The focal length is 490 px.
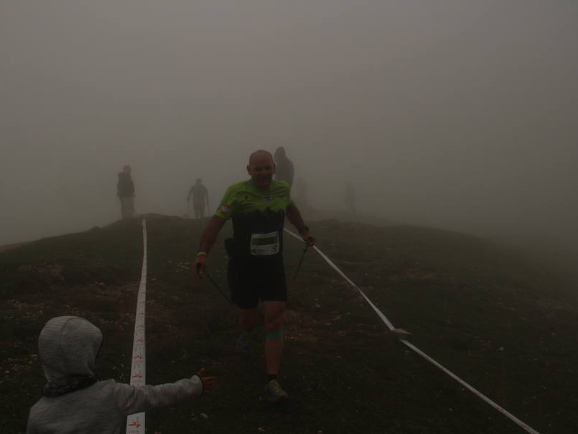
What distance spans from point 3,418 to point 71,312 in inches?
108

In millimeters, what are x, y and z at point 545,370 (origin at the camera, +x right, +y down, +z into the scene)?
(3383, 2023, 6387)

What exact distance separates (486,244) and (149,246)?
13000mm

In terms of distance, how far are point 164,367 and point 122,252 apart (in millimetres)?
5677

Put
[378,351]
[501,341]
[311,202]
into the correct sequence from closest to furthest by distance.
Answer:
1. [378,351]
2. [501,341]
3. [311,202]

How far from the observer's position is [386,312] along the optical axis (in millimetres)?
8044

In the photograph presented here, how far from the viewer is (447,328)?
301 inches

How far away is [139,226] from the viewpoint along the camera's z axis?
13783 millimetres

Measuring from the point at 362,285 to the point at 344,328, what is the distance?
110 inches

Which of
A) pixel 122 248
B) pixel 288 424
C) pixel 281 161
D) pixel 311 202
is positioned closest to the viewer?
pixel 288 424

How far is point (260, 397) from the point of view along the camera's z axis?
4.66 m

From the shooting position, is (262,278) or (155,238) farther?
(155,238)

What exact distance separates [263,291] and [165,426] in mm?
1528

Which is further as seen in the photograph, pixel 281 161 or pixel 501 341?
pixel 281 161

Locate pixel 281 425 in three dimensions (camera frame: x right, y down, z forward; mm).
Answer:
(-64, 1777, 4182)

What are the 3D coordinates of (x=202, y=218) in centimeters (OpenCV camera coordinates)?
(-288, 6, 1644)

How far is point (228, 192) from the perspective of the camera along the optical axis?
16.6ft

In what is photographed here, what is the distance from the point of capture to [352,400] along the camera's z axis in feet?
15.7

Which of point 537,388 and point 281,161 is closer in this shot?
point 537,388

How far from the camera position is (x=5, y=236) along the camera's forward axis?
194 ft

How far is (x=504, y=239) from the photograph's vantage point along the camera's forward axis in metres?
33.2

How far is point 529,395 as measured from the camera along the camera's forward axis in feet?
18.1

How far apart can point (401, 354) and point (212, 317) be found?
2.64 m
